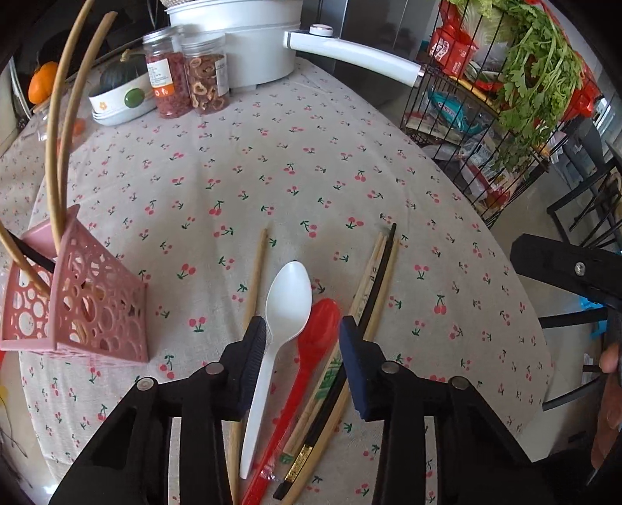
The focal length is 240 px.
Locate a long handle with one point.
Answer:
(349,52)

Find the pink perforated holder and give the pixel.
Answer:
(89, 307)

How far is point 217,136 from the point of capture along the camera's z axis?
0.253 meters

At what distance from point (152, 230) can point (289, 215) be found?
0.131 meters

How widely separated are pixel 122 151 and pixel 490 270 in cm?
48.0

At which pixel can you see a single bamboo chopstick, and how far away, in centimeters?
(257, 272), 18.0 centimeters

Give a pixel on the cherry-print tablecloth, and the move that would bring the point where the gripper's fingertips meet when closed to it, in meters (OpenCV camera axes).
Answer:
[311, 162], offset (0.009, -0.142, 0.113)

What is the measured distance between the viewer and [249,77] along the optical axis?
0.282m

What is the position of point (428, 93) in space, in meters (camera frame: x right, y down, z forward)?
(0.252, -0.343, 0.345)

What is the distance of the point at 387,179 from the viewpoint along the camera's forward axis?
9.62 inches

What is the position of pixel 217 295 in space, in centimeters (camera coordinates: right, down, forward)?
(-6.6, 2.5, 17.1)

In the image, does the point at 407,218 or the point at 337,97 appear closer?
the point at 407,218

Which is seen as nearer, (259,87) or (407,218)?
(407,218)

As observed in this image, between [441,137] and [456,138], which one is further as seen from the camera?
[441,137]

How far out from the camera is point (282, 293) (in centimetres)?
16.6

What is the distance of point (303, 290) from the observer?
0.162m

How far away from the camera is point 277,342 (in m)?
0.154

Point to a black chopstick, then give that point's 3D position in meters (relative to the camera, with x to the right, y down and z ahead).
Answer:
(378,272), at (0.061, 0.008, 0.189)

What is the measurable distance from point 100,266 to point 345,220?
19.7 cm

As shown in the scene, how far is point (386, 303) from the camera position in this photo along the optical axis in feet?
0.590

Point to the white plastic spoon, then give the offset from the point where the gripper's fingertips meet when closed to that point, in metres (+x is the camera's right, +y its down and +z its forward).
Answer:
(285,307), offset (-0.012, -0.004, 0.032)

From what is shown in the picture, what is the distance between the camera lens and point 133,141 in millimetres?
242

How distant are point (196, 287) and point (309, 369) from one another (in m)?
0.104
